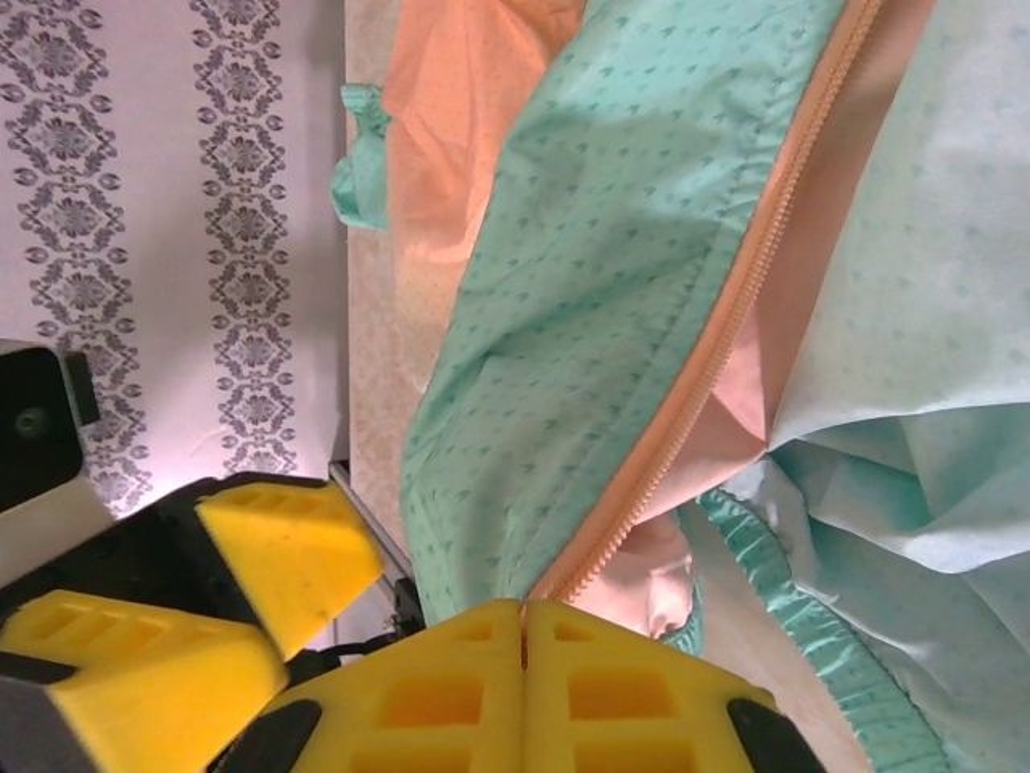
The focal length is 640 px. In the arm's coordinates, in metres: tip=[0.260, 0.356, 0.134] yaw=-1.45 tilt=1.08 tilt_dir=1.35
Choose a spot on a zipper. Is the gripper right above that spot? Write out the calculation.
Zipper: pixel (708, 371)
Where the gripper would land: (889, 518)
Offset right in the image ~ -0.011 m
Offset up in the image ~ 0.035 m
Image right, in the arm's axes = (cos(yaw), sin(yaw)) = (cos(-1.45), sin(-1.45)) = (0.121, -0.993)
Image up, in the arm's axes = (-sin(yaw), cos(yaw)) = (0.993, 0.121)
Move = offset right * image right + offset up * image up = -0.011 * (0.121, -0.993) + 0.035 * (0.993, 0.121) = (0.033, 0.015) m
Goal = tip + move = (0.260, 0.356) + (0.033, 0.015) = (0.293, 0.371) m
Length of the move = sqrt(0.033**2 + 0.015**2) = 0.036 m
Lined up (within 0.02 m)? 0.036 >= 0.02, so no
